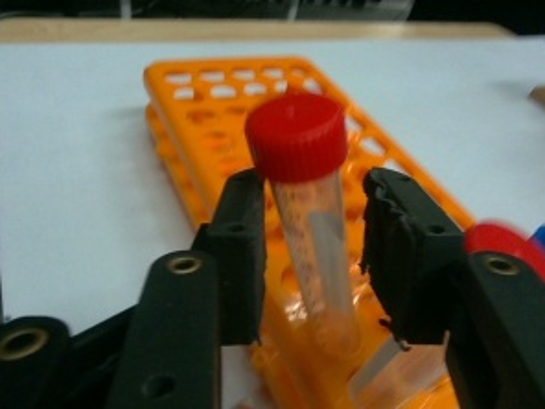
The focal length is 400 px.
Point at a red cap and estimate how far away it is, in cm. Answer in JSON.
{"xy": [295, 128], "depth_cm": 8.5}
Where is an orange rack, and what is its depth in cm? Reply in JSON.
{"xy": [205, 91], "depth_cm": 24.1}
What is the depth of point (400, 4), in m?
2.745
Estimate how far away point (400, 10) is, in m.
2.715
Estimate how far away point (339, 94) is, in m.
0.273
